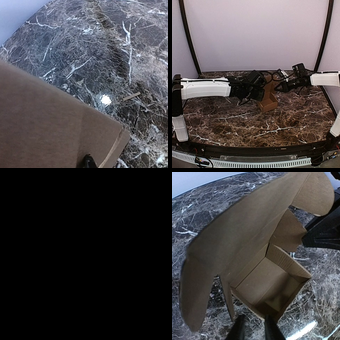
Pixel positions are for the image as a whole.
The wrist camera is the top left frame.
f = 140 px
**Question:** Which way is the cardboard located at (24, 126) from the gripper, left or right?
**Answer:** Left.

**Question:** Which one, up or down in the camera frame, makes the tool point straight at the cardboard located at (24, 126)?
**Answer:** Up.

